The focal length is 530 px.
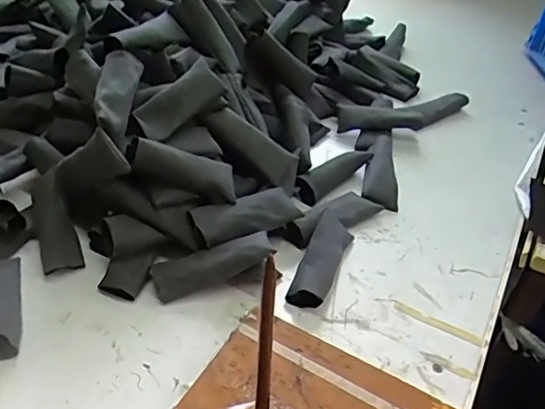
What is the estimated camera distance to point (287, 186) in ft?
1.892

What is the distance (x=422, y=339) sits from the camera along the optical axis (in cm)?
45.8

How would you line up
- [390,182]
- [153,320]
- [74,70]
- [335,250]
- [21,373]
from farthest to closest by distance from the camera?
[390,182] > [74,70] > [335,250] > [153,320] > [21,373]

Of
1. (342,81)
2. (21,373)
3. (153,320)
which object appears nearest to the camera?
(21,373)

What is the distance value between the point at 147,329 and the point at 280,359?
4.49 inches

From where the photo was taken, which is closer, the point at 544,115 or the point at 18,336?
the point at 18,336

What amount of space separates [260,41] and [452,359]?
0.406m

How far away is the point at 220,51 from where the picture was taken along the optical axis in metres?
0.614

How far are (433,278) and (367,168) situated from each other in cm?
15.2

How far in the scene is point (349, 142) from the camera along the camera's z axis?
685mm

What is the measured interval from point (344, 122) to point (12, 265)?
43.1cm

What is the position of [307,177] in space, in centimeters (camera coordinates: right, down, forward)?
(3.7, -2.9, 57.4)

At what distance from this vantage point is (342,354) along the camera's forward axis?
0.423m

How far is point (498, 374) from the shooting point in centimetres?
83.4

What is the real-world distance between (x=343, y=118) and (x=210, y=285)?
1.077 feet

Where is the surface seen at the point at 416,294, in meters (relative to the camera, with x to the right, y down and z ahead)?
(0.132, 0.083, 0.497)

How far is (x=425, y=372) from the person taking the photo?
1.424 ft

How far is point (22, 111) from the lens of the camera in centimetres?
61.1

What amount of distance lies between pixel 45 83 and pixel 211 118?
22.8cm

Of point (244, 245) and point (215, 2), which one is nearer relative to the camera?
point (244, 245)

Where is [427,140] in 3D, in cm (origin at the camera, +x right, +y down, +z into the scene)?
(20.2, -8.4, 70.5)

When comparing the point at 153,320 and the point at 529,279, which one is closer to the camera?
the point at 153,320

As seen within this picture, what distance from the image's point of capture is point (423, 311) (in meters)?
0.483
